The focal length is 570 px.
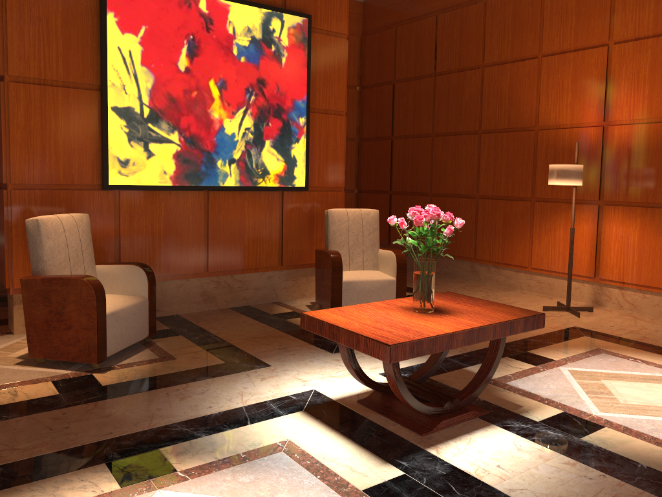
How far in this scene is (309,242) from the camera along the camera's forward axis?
5950 mm

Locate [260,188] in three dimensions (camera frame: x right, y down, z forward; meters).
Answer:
(-0.68, -0.35, 5.48)

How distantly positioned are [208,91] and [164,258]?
1531mm

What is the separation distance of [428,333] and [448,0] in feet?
19.6

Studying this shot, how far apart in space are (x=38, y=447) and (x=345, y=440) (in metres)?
1.42

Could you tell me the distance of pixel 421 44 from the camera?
786 centimetres

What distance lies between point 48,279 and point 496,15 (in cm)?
569

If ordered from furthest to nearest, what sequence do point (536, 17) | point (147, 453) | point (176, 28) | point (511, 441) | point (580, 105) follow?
point (536, 17)
point (580, 105)
point (176, 28)
point (511, 441)
point (147, 453)

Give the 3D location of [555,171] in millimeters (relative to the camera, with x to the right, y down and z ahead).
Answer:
(2086, -500, 5335)

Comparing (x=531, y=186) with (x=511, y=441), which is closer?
(x=511, y=441)

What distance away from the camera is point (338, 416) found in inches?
120

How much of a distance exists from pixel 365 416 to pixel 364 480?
2.14 ft

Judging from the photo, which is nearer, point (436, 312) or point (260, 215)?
point (436, 312)

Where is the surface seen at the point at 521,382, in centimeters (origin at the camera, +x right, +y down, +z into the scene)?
(120, 99, 362)

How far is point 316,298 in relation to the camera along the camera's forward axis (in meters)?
5.57

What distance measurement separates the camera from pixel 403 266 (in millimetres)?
5297

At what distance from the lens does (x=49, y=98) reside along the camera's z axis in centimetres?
442

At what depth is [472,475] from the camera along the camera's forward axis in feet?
8.07

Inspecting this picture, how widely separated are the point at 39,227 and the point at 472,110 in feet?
17.1

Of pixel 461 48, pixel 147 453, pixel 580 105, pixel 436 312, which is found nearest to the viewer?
pixel 147 453

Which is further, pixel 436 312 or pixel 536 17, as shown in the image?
pixel 536 17

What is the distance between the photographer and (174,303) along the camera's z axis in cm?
518

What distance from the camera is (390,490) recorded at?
2330mm
